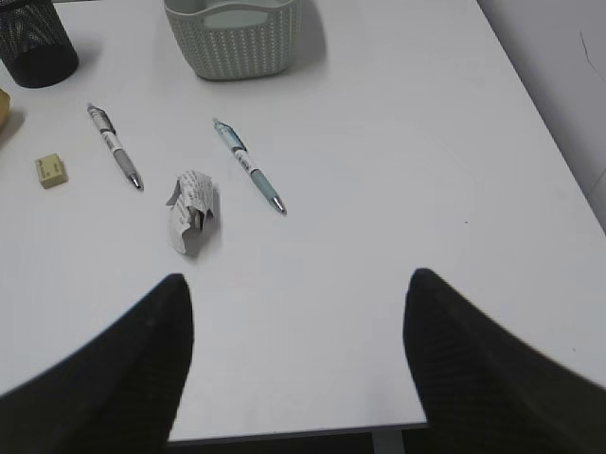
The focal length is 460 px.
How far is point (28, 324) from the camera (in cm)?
36.1
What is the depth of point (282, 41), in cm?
50.0
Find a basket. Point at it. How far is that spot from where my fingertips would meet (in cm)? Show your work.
Where the fingertips would meet: pixel (300, 306), depth: about 12.1 cm
Basket: pixel (230, 40), depth: about 48.7 cm
Ahead = object depth - fingertip depth = 48.7 - 12.1 = 36.6 cm
Right of the fingertips: about -7.6 cm
Down from the fingertips: about -20.2 cm
Straight-line distance = sqrt(ahead^2 + right^2 + down^2) = sqrt(36.6^2 + (-7.6)^2 + (-20.2)^2) = 42.5 cm
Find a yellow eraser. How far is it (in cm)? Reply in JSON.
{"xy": [51, 170], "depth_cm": 44.7}
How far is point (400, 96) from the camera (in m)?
0.511
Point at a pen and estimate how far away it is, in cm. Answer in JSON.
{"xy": [225, 131], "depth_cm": 48.0}
